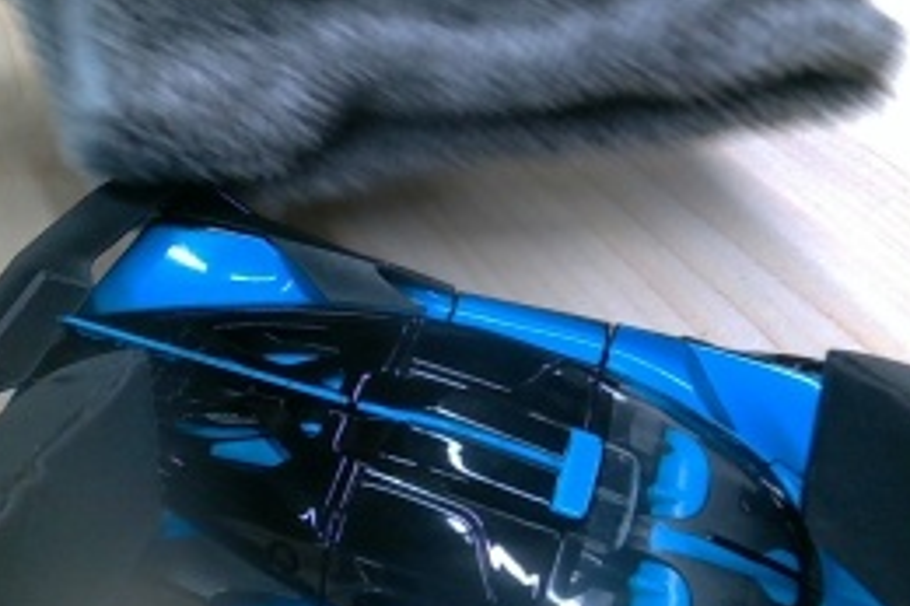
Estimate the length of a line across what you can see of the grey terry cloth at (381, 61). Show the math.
Physical span ≈ 14.7 cm
Edges: (43, 61), (890, 61)
Span in the image = 890 - 43 = 847 px
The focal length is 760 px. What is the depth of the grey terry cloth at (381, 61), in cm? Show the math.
Distance from the camera = focal length * physical span / span in the image = 760 * 14.7 / 847 = 13.2 cm
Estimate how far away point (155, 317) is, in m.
0.116
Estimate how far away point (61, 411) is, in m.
0.071
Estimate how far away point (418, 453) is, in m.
0.093
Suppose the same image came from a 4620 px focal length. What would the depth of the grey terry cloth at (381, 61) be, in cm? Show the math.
Distance from the camera = focal length * physical span / span in the image = 4620 * 14.7 / 847 = 80.2 cm
